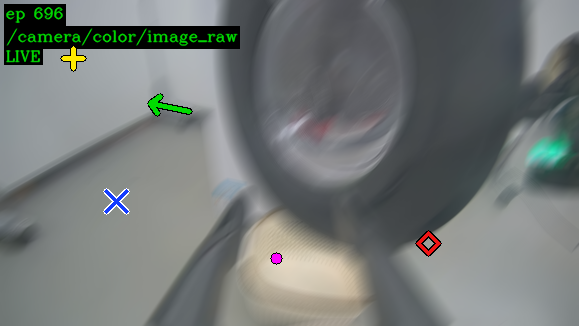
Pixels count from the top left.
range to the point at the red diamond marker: 675 millimetres
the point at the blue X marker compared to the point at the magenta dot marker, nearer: the point at the magenta dot marker
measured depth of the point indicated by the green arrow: 1128 millimetres
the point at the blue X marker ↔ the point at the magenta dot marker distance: 561 millimetres
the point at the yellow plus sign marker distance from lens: 722 millimetres
